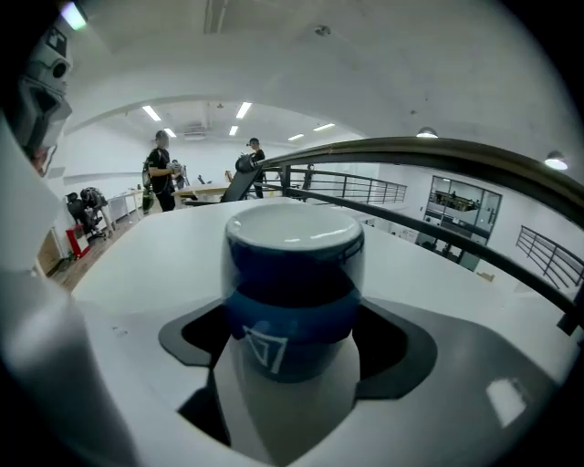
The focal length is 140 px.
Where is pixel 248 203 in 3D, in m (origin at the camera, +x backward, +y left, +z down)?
(-0.545, 0.176, -0.112)

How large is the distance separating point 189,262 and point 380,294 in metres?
0.28

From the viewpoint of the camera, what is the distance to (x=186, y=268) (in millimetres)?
180

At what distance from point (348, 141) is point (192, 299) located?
58.5cm

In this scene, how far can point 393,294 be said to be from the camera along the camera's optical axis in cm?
14.7

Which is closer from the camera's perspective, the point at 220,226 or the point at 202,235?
the point at 202,235

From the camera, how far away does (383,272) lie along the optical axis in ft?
0.61

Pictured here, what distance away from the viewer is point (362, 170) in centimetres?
434.7

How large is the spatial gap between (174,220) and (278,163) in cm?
79.2

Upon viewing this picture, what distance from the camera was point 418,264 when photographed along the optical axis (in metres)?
0.20

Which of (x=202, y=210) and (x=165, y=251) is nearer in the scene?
(x=165, y=251)

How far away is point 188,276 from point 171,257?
0.249 ft

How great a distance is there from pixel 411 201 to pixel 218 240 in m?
7.58

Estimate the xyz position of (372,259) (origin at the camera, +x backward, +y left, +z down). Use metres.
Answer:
(-0.215, -0.140, 0.049)

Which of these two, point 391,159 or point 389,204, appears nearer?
point 391,159

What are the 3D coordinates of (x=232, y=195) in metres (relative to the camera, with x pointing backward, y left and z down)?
(-1.236, 0.568, -0.341)

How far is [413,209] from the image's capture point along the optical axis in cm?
509.7

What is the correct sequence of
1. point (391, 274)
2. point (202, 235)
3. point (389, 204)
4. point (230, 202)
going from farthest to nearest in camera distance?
1. point (389, 204)
2. point (230, 202)
3. point (202, 235)
4. point (391, 274)

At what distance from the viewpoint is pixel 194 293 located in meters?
0.14

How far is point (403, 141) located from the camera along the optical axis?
0.27 metres

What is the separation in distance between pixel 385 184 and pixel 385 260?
18.519 ft

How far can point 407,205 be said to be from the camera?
5320mm

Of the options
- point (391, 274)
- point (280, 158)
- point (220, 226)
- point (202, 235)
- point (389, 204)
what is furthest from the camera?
point (389, 204)
